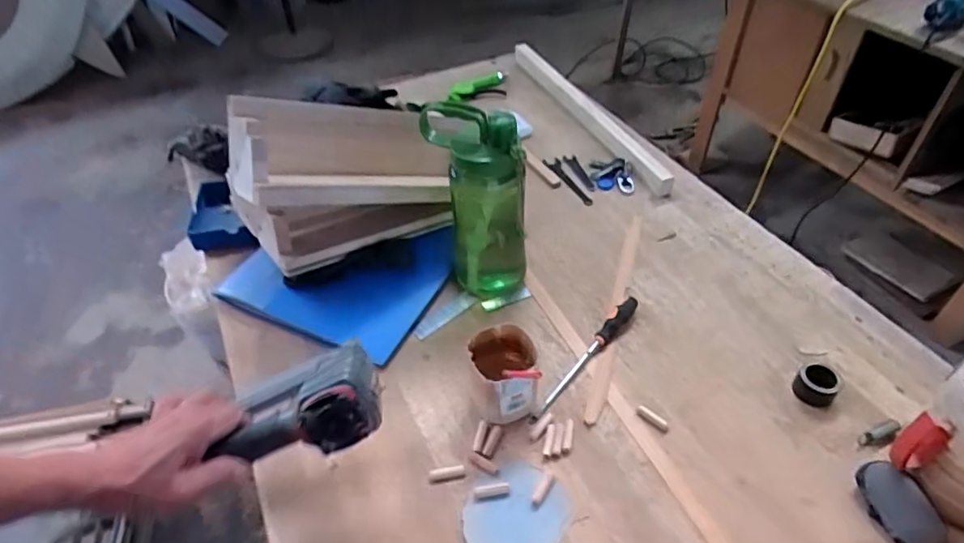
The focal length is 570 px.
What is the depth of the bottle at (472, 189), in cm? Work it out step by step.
Edge pixels: (462, 102), (508, 295)
Real size across the view ≈ 27.0 cm
Apparent size = √((508 - 462)² + (295 - 102)²) = 198 px
Distance from the camera = focal length × real size / apparent size = 570 × 27.0 / 198 = 77.7 cm
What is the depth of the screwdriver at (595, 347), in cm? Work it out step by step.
Edge pixels: (632, 296), (532, 422)
Real size across the view ≈ 20.8 cm
Apparent size = √((632 - 532)² + (422 - 296)²) = 161 px
Distance from the camera = focal length × real size / apparent size = 570 × 20.8 / 161 = 73.6 cm
